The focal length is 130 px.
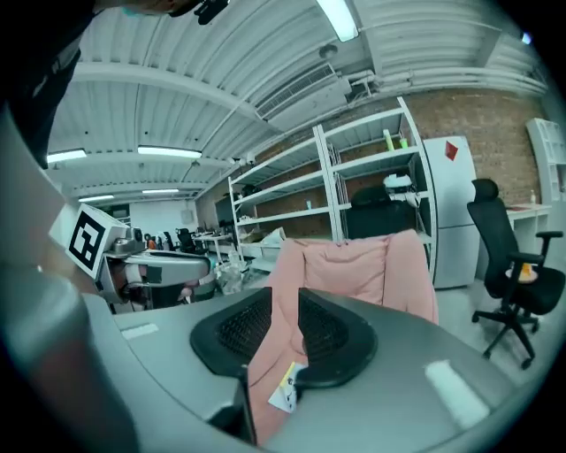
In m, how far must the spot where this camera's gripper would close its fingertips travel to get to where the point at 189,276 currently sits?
0.121

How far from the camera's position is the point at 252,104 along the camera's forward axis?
1.752m

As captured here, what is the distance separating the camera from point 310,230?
2.375m

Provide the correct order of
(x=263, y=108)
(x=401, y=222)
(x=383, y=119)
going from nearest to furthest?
(x=401, y=222)
(x=383, y=119)
(x=263, y=108)

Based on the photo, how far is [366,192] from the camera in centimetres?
101.6

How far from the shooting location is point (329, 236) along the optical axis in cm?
200.9

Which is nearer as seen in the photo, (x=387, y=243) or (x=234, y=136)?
(x=387, y=243)

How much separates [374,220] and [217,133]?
307.7cm

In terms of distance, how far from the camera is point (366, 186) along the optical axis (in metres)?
1.713

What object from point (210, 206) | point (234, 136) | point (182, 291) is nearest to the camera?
point (182, 291)

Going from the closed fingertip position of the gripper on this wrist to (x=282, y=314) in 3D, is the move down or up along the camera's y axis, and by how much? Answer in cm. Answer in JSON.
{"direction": "down", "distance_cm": 34.3}

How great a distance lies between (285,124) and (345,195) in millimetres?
1592

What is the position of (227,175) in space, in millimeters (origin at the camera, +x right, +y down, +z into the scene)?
(-1750, -1451, 3782)

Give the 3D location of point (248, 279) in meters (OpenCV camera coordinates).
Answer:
(-0.669, 1.040, 2.329)

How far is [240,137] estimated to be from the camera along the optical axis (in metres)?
2.640

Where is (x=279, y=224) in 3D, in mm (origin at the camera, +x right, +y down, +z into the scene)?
(-107, 25, 2782)

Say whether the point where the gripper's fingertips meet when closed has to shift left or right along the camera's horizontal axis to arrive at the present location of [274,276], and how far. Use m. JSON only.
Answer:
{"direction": "left", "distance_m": 0.042}

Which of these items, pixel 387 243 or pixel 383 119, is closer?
pixel 387 243

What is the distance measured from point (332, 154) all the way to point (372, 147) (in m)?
0.624

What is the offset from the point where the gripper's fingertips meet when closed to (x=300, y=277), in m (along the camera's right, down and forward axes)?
(0.080, 0.207, 0.505)

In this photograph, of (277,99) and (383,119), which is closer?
(383,119)

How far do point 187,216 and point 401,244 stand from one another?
717.7 centimetres

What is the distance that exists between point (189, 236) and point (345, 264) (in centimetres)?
416.8

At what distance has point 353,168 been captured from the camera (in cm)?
135.8

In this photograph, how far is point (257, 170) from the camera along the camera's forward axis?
2.129 metres

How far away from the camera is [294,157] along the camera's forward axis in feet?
6.142

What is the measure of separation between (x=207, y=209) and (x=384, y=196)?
5746mm
